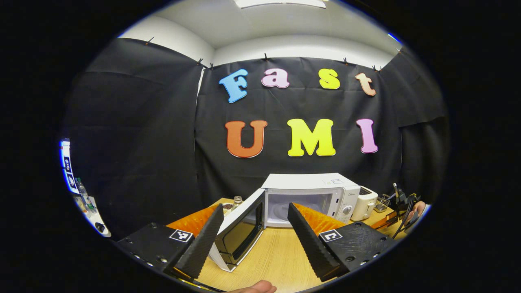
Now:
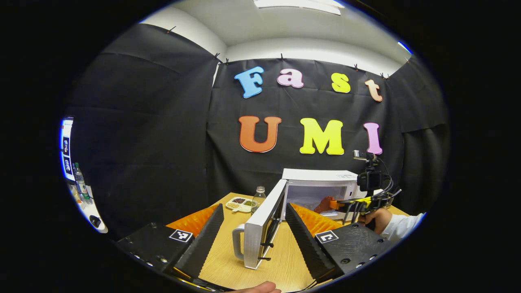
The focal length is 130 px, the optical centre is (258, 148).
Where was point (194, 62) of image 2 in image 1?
[177, 71]
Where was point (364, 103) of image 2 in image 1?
[355, 98]
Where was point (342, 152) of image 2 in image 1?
[333, 152]
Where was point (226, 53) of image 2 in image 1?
[212, 57]
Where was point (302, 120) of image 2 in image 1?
[289, 122]
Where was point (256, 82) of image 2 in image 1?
[241, 86]
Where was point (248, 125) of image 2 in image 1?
[235, 131]
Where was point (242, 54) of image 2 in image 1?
[228, 57]
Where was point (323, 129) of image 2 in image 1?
[312, 130]
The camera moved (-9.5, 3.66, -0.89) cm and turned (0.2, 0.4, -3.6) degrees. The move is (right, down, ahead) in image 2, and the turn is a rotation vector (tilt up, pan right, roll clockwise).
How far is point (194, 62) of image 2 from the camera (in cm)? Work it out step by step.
Same point in image 1: (177, 71)
Lens distortion: too large to triangulate
Estimated depth ≈ 71.5 cm
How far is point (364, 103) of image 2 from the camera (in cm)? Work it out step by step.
Same point in image 1: (355, 98)
Lens distortion: too large to triangulate
Estimated depth ≈ 75.6 cm
